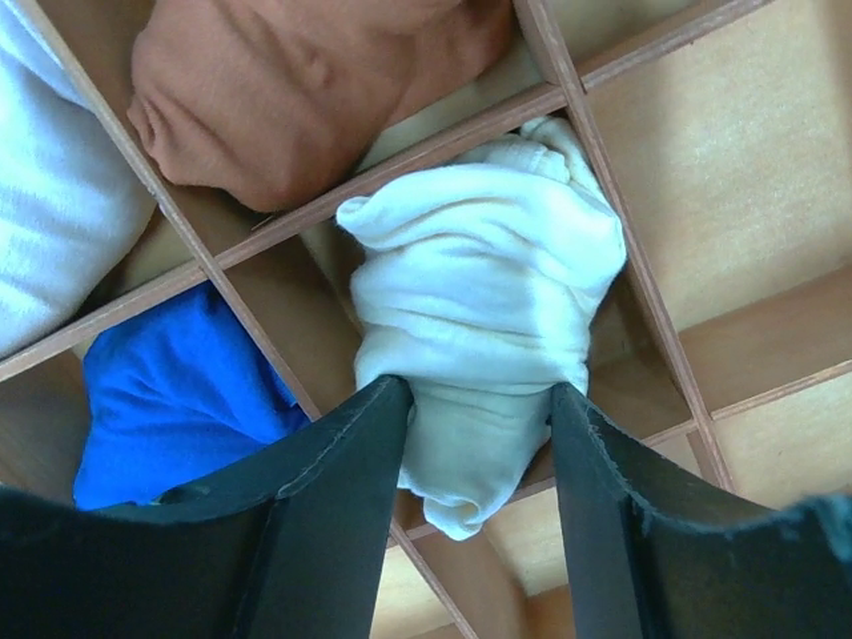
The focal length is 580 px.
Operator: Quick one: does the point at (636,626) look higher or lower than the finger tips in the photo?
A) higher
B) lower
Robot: B)
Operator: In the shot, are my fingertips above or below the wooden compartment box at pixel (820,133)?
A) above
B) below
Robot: B)
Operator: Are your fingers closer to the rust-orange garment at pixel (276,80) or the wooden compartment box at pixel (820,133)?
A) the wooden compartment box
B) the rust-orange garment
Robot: B)
